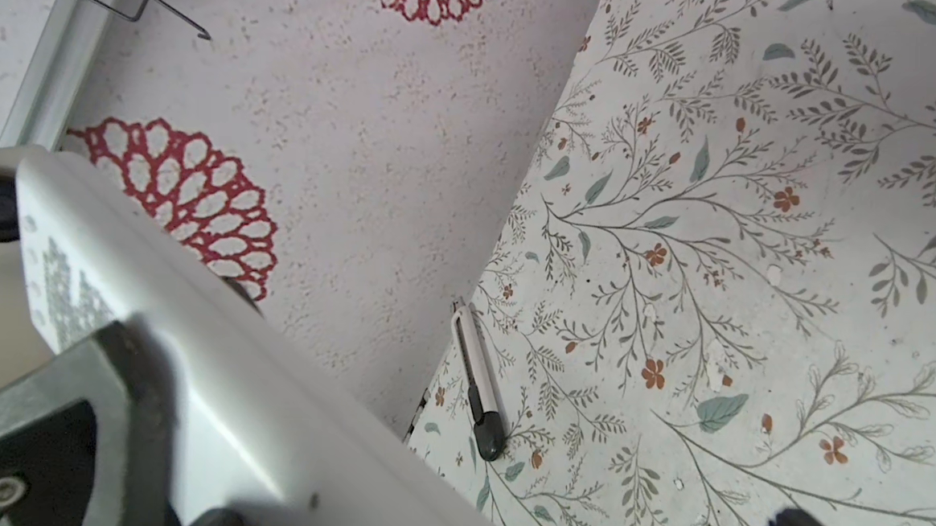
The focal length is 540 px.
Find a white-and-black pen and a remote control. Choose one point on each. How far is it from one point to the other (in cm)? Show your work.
White-and-black pen: pixel (477, 380), depth ≈ 46.6 cm
Remote control: pixel (260, 399), depth ≈ 9.2 cm
Difference in the image plane ≈ 9.5 cm
Depth difference = 46.6 - 9.2 = 37.4 cm
Distance = √(difference in the image plane² + depth difference²) = √(9.5² + 37.4²) = 38.6 cm
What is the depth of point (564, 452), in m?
0.380
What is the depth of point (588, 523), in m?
0.346
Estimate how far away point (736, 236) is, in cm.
32.9
